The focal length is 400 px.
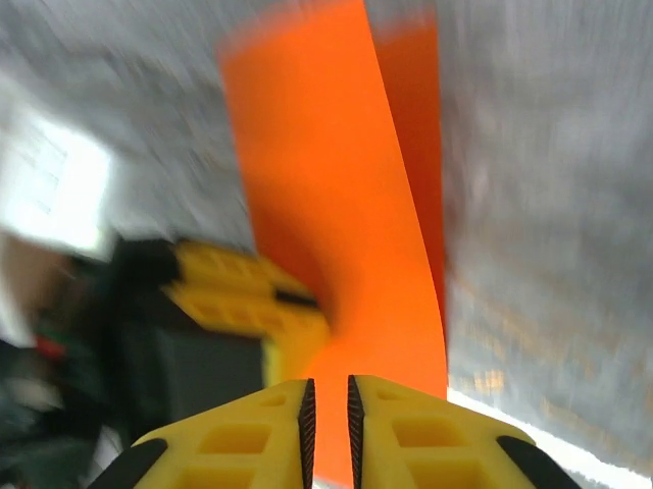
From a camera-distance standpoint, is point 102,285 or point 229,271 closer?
point 102,285

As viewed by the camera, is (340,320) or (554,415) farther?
(340,320)

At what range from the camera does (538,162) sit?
5.10 inches

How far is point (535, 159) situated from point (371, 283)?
0.075m

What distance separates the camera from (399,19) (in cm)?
15.5

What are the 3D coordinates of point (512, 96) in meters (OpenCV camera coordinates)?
(0.062, -0.050, 0.133)

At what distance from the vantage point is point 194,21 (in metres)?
0.226

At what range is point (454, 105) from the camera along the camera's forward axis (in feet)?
0.473

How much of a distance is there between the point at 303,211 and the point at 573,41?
0.114 meters

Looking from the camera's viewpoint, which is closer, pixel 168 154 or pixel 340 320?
pixel 340 320

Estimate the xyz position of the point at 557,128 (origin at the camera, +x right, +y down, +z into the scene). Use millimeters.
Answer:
(73, -37, 126)

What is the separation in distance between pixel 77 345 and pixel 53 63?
0.332 meters

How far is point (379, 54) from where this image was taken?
0.161 m

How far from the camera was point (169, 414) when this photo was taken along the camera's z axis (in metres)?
0.134

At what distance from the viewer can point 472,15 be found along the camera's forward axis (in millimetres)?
139

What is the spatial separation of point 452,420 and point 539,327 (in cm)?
8.0

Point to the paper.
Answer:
(337, 183)

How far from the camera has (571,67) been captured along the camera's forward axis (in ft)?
0.403
